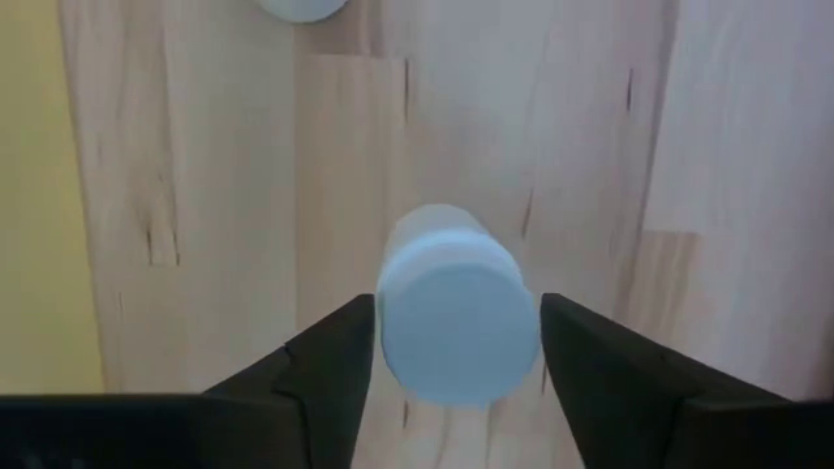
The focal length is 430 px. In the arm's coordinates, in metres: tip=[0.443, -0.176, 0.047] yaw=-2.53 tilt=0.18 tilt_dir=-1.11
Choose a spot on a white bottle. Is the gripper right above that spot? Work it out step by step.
White bottle: at (459, 318)
Going straight down, the gripper lands at: (460, 310)
Error right in the picture ≈ -0.002 m
Error up in the picture ≈ 0.004 m
Picture right, in the arm's axes = (cos(yaw), sin(yaw)) = (cos(-2.53), sin(-2.53)) = (-0.819, -0.574)
Picture up, in the arm's axes = (-sin(yaw), cos(yaw)) = (0.574, -0.819)
Move = error right × picture right + error up × picture up = -0.002 × (-0.819, -0.574) + 0.004 × (0.574, -0.819) = (0.004, -0.002) m
New position = tip + move = (0.443, -0.176) + (0.004, -0.002) = (0.447, -0.178) m
Distance to move = √(0.004² + (-0.002)²) = 0.004 m
Lined up (within 0.02 m)? 0.004 < 0.02, so yes
